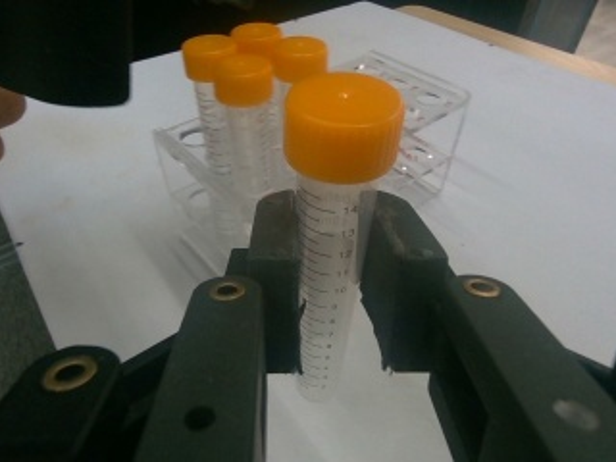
Operator: Between the orange cap at (343, 104) and the orange-capped tube at (256, 35), what's closest to the camera?
Robot: the orange cap
Operator: What gripper opening do I need for the orange cap at (343, 104)?
Robot: roughly 1.7 cm
